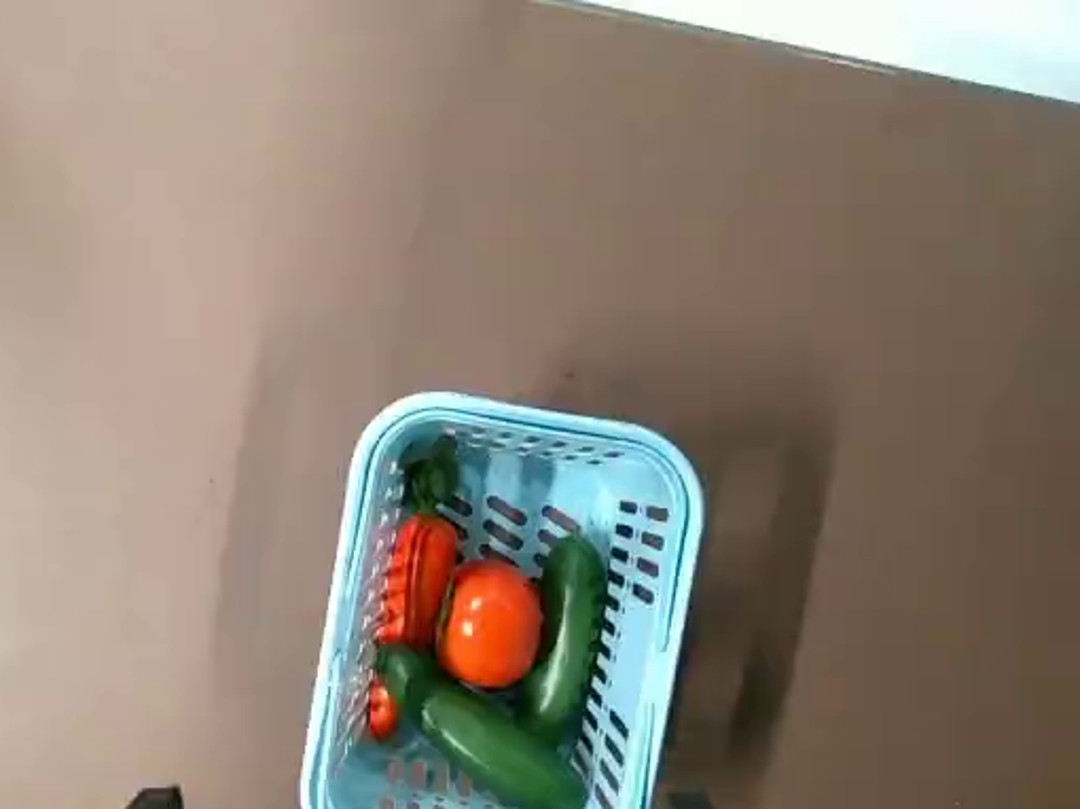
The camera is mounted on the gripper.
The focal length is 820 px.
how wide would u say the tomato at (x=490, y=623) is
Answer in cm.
6.5 cm
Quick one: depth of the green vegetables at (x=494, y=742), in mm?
532 mm
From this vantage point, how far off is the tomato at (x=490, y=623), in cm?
53.4 cm
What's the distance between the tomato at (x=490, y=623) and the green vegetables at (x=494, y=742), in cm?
7.7 cm
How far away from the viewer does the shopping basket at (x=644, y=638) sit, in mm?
491 mm
